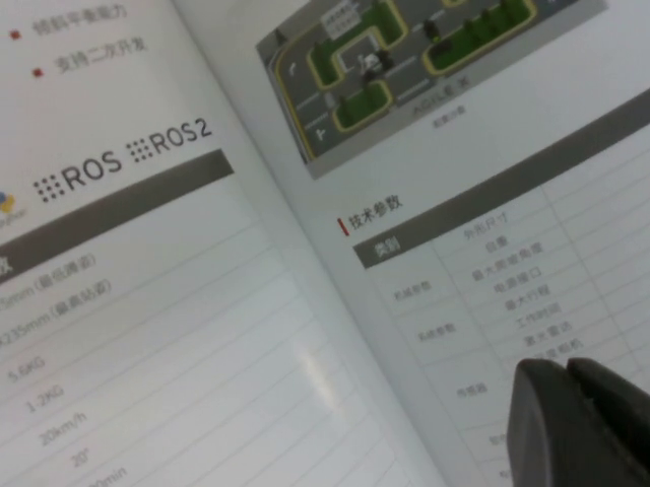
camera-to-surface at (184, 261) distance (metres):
0.18
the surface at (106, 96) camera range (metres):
0.17
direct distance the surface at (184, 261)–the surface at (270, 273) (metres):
0.03
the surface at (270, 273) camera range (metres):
0.19
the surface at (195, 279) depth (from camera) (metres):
0.18
